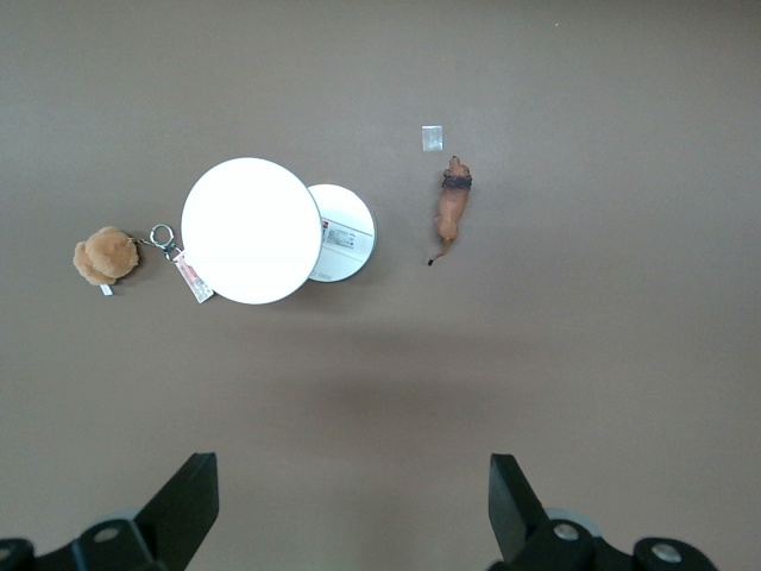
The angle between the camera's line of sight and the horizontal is 82 degrees.
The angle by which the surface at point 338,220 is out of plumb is 79 degrees.
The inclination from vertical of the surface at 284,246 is 89 degrees.
